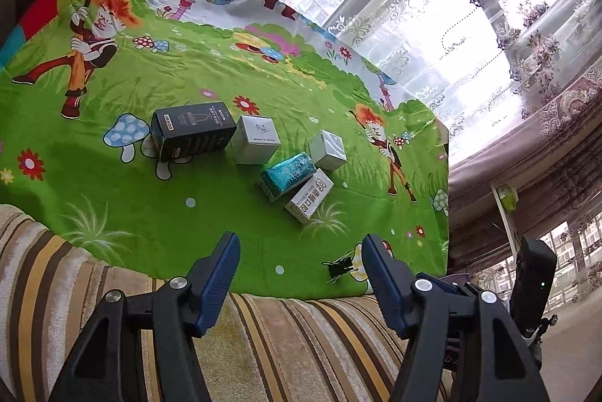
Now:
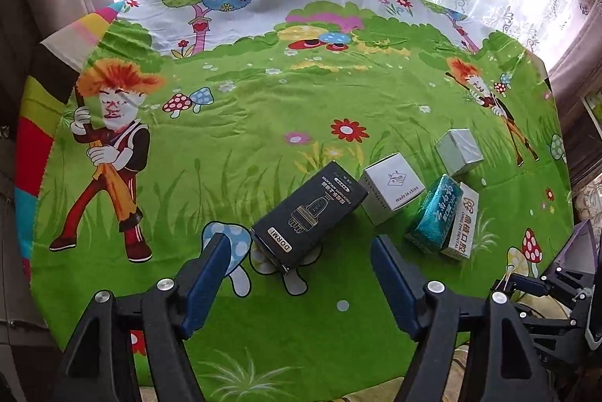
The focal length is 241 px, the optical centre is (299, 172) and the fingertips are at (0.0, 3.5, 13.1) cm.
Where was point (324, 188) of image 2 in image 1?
[209, 111]
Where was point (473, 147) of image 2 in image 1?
[339, 148]
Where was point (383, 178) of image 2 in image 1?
[251, 125]
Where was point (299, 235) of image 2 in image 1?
[181, 125]
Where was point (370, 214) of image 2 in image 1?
[236, 156]
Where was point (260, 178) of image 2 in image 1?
[172, 104]
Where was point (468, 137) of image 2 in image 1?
[336, 141]
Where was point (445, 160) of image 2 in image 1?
[312, 150]
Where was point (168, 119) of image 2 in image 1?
[133, 48]
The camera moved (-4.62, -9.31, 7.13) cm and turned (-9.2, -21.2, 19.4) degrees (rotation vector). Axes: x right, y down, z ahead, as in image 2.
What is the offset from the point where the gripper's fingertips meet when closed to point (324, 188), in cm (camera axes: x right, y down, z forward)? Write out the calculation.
Match in image 1: (209, 111)
Lens distortion: small
Corrected for the turn = (209, 111) rotated by (9.2, 21.2, -19.4) degrees = (278, 93)
Parallax in y = 93 - 188 = -95 px
Pixels from centre = 93 - 172 = -79 px
Depth = (focal length * move down - pixels from centre * move ahead) / parallax = (241 * (-9.31) - (-79) * 7.13) / (-95) = (-2243.71 - (-563.27)) / (-95) = -1680.44 / (-95) = 17.7 cm
Right of the camera = (x - centre x) * depth / focal length = (324 - 299) * 17.7 / 241 = 1.8 cm
Down from the camera = (y - centre y) * depth / focal length = (188 - 172) * 17.7 / 241 = 1.2 cm
From the fingertips = (right, down, depth) - fingertips = (1.8, 1.2, 17.7) - (0.0, 3.5, 13.1) = (1.8, -2.3, 4.6) cm
If I closed now, would that point be between the fingertips? no
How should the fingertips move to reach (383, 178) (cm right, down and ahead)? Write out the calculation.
Match in image 1: (251, 125)
Lens distortion: small
Corrected for the turn = (251, 125) rotated by (9.2, 21.2, -19.4) degrees = (319, 89)
Parallax in y = 89 - 178 = -89 px
Pixels from centre = 89 - 172 = -83 px
Depth = (focal length * move down - pixels from centre * move ahead) / parallax = (241 * (-9.31) - (-83) * 7.13) / (-89) = (-2243.71 - (-591.79)) / (-89) = -1651.92 / (-89) = 18.6 cm
Right of the camera ~ 6.8 cm
Down from the camera ~ 0.5 cm
From the fingertips = (right, down, depth) - fingertips = (6.8, 0.5, 18.6) - (0.0, 3.5, 13.1) = (6.8, -3.0, 5.5) cm
If I closed now, would that point be between the fingertips? no
